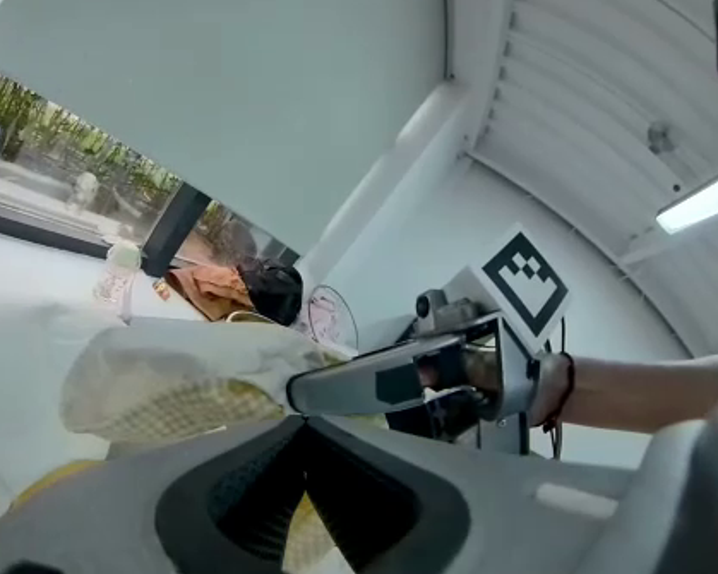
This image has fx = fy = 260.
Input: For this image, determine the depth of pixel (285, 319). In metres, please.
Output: 1.379 m.
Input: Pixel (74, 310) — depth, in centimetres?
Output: 34.6 cm.
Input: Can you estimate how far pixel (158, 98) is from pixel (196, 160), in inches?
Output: 9.1 in.
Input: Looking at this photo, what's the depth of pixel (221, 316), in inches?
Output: 38.0 in.
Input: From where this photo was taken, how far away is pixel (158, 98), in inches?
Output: 17.8 in.
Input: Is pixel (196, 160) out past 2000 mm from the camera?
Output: No.
